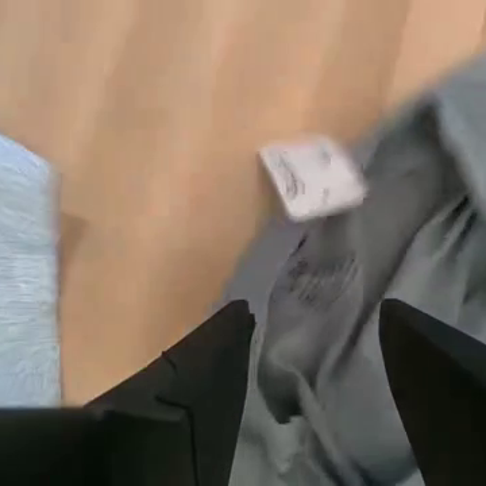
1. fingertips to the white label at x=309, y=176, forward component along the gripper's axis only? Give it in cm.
9.9 centimeters.
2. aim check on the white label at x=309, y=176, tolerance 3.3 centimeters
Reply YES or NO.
YES.
